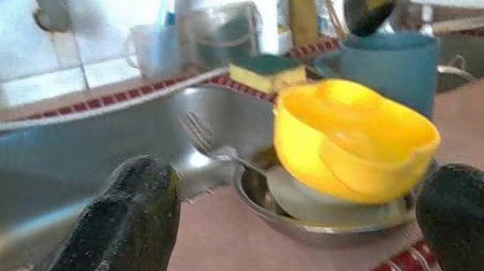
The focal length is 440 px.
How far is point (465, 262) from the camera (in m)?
0.08
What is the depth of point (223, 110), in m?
0.66
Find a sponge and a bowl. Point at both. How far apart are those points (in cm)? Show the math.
Sponge: pixel (268, 73), depth: about 58.3 cm
Bowl: pixel (364, 138), depth: about 33.0 cm
Gap in the image plane: about 11.8 cm
Depth gap = 58.3 - 33.0 = 25.3 cm
Total distance = sqrt(gap in the image plane^2 + depth gap^2) = sqrt(11.8^2 + 25.3^2) = 27.9 cm
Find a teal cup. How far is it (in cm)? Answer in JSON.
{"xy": [396, 65], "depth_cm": 34.6}
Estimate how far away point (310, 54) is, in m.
0.79
